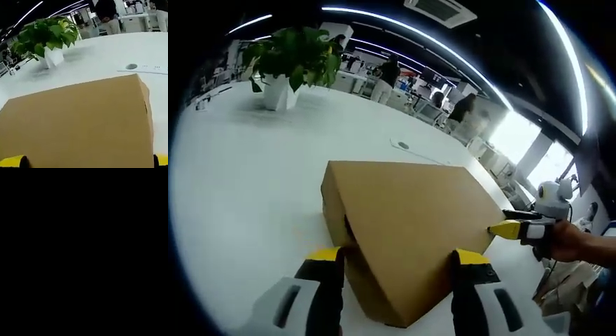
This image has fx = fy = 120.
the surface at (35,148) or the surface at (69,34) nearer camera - the surface at (35,148)
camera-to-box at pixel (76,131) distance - 11.5 centimeters
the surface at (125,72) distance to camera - 37.2 centimeters
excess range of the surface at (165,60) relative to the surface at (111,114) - 24.0 centimeters
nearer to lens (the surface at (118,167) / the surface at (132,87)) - the surface at (118,167)
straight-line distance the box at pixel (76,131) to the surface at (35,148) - 5.1 centimeters
